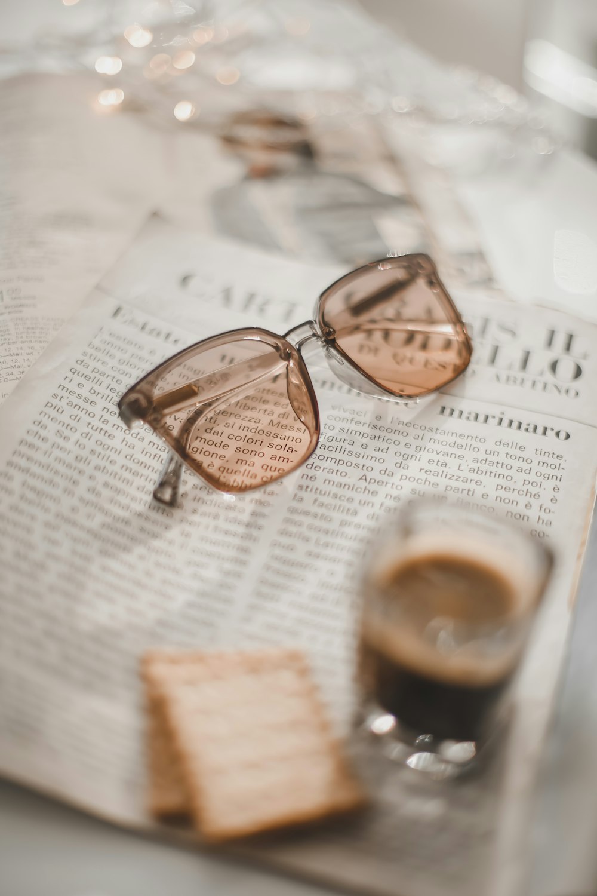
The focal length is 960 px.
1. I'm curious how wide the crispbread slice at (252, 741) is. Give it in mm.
49 millimeters
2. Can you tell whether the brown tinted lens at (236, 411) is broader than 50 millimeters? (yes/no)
yes
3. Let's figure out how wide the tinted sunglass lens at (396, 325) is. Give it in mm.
63 millimeters
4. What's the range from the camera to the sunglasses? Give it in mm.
377 millimeters
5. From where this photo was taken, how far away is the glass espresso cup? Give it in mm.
270 millimeters
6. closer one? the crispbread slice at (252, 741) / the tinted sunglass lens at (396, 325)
the crispbread slice
